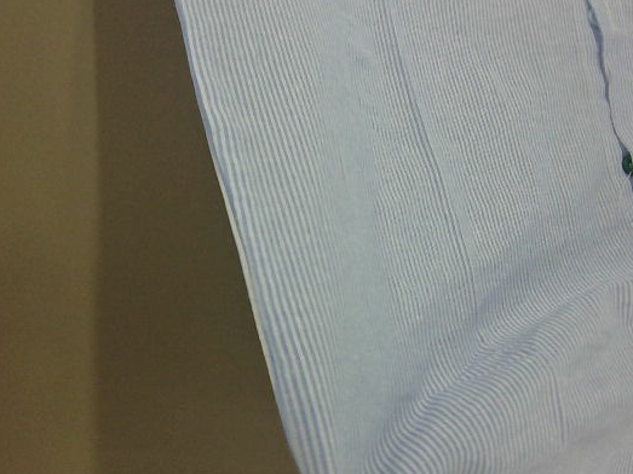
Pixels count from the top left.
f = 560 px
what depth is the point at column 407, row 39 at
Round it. 31 centimetres
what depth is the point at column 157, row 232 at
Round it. 28 centimetres
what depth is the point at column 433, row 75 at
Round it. 31 centimetres
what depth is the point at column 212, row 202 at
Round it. 29 centimetres
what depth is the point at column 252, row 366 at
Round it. 29 centimetres
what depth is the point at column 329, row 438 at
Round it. 16 centimetres
